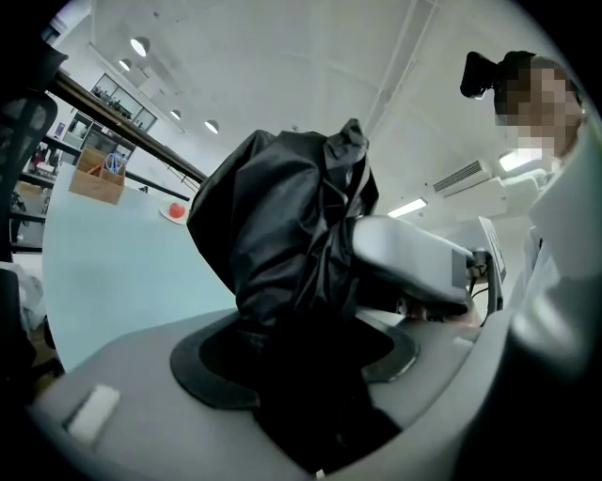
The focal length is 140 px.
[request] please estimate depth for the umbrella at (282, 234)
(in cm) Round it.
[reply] Approx. 8cm.
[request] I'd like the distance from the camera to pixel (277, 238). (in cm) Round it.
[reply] Approx. 8cm.
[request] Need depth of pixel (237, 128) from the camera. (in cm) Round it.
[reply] Approx. 369cm.
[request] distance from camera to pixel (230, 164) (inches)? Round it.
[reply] Approx. 3in.
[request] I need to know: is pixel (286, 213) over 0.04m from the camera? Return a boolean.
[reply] True
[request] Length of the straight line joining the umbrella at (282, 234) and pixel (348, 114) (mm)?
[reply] Approx. 3322mm.
